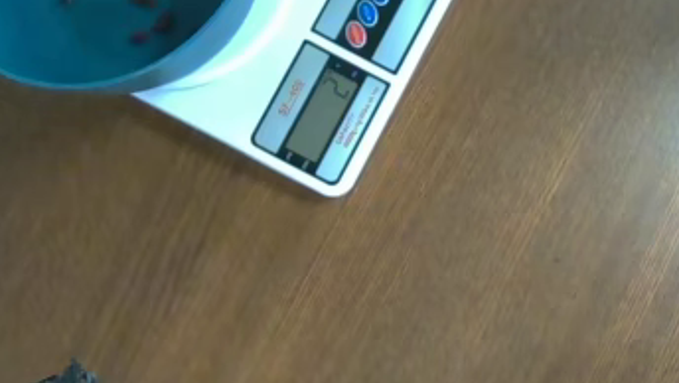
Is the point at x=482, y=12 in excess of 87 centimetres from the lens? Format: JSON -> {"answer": false}
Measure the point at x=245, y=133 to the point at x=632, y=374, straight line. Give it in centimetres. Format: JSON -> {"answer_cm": 25.6}
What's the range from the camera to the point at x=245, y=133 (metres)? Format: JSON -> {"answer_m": 0.370}
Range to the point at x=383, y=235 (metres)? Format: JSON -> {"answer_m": 0.373}
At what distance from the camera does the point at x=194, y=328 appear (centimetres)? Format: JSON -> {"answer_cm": 38.1}
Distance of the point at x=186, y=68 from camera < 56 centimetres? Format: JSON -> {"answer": true}
